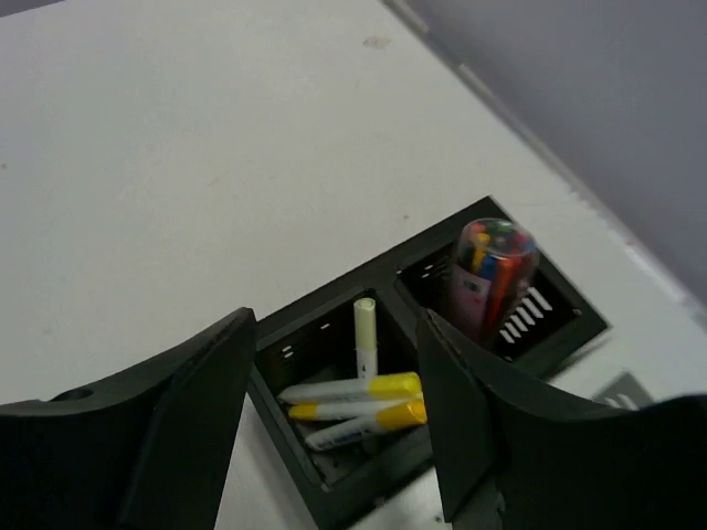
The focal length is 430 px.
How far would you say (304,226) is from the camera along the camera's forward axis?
413mm

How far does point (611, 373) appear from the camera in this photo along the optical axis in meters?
0.228

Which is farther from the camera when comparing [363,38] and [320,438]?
[363,38]

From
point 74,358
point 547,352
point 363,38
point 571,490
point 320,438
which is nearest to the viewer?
point 571,490

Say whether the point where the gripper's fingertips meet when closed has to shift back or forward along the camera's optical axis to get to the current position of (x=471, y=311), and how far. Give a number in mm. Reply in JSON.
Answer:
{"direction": "forward", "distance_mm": 101}

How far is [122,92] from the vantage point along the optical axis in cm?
48.5

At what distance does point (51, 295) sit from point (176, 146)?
18.8 cm

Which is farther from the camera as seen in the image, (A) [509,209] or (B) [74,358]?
(A) [509,209]

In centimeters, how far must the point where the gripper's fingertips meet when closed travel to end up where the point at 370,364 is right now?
11.6

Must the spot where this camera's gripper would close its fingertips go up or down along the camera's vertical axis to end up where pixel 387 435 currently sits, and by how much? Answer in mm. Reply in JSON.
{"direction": "down", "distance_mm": 73}

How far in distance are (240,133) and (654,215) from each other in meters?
0.429

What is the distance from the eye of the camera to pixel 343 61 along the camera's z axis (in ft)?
1.715

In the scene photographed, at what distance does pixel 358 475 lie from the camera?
201 millimetres

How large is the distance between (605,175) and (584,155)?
0.102 ft

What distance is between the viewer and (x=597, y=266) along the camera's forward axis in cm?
40.8

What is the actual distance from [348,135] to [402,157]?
0.211 ft

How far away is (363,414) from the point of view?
25.1cm

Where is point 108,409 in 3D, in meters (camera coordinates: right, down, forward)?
(-0.036, 0.020, 0.063)

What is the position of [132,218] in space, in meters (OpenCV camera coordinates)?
(-0.212, -0.051, 0.410)

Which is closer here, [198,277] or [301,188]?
[198,277]

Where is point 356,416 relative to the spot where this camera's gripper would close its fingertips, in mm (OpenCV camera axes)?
(8, 70, 108)

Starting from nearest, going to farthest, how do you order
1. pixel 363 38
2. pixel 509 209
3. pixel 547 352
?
pixel 547 352 < pixel 509 209 < pixel 363 38

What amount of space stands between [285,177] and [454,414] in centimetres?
38.0

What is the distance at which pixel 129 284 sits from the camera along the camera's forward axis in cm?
37.9

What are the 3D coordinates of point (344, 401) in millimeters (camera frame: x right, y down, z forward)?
(-6, 80, 265)

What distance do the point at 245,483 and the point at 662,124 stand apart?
45.3 centimetres

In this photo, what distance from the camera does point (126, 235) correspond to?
1.316ft
